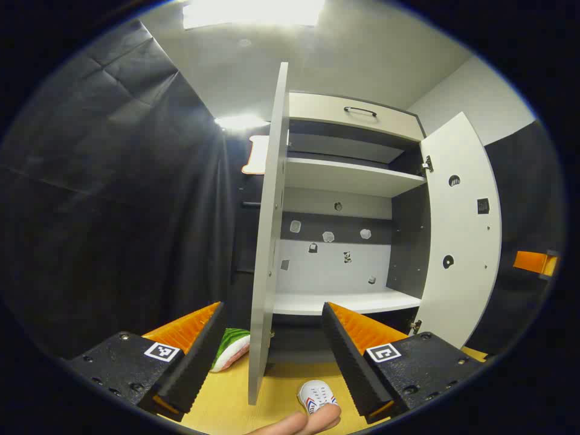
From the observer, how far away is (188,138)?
72.3 cm

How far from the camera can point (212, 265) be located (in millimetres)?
948

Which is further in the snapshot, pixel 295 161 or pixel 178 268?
pixel 178 268

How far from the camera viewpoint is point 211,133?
37.78 inches

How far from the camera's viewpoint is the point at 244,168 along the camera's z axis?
3.435 ft

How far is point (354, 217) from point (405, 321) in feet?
1.566

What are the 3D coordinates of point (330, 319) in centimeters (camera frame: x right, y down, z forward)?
(3.1, 8.4, 12.1)

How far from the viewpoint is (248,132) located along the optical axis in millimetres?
1103

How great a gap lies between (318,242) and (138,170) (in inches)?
26.63

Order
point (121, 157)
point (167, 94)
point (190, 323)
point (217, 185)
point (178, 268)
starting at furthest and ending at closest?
point (217, 185) > point (178, 268) > point (167, 94) > point (121, 157) > point (190, 323)

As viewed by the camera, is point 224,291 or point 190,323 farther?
point 224,291

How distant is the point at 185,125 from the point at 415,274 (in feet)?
3.651

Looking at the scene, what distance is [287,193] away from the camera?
0.707 meters

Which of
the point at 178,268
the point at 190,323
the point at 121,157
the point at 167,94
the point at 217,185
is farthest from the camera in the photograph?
the point at 217,185

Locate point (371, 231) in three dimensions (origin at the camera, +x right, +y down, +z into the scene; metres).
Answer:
(0.320, 0.059, 0.710)

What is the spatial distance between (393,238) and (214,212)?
88.4 centimetres

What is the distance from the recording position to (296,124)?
54.9 centimetres

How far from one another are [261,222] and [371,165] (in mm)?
702

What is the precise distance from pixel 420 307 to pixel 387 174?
46.2 centimetres

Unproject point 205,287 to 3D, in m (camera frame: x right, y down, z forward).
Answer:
(-0.452, 0.429, 0.907)

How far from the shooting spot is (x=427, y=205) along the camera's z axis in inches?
19.42

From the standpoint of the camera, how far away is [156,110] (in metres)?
0.457

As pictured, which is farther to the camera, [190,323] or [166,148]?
[166,148]
